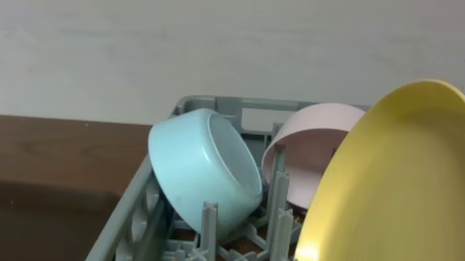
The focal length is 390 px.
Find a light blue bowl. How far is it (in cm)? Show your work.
Location: (204, 164)
Edge pixels: (173, 116), (238, 223)
Size in the image = √((238 - 173)² + (223 - 116)²) = 125 px
Real size ≈ 10.5 cm
Distance from the camera = focal length · real size / size in the image = 390 · 10.5 / 125 = 32.8 cm
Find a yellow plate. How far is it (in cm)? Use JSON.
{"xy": [410, 230], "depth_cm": 20.5}
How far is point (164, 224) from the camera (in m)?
0.341
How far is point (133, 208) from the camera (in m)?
0.263
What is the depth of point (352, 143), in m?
0.266
